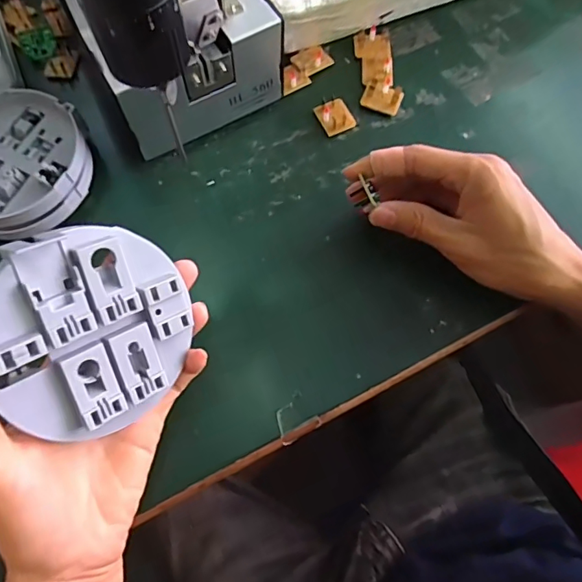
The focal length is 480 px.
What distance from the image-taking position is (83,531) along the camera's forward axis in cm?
24.0

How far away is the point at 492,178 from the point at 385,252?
90 mm

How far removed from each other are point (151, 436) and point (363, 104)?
29.3cm

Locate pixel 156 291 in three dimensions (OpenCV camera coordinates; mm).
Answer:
(-69, 0, 243)

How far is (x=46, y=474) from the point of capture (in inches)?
8.87

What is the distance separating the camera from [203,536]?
1.635ft

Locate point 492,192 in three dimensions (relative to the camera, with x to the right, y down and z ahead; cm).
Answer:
(11.7, -5.7, 28.2)

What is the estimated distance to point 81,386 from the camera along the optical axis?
22.5cm

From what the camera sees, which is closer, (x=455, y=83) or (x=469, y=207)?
(x=469, y=207)

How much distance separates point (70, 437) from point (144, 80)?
16.6 centimetres

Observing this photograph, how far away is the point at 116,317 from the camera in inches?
9.07

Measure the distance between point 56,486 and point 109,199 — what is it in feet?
0.687

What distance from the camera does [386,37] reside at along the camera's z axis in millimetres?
407

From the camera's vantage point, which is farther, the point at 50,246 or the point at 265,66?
the point at 265,66

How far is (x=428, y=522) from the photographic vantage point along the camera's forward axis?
46.9 centimetres

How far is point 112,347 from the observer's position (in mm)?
234

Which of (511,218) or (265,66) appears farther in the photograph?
(265,66)

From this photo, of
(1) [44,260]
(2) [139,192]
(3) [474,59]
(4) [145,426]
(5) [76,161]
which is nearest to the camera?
(1) [44,260]

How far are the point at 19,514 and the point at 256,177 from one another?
0.258m

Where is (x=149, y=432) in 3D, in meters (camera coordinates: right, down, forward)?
(-0.080, 0.080, 0.273)

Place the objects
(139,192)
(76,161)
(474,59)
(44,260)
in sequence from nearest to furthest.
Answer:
(44,260)
(76,161)
(139,192)
(474,59)

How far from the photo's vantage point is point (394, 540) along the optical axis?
1.499 feet

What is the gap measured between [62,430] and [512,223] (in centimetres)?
26.5
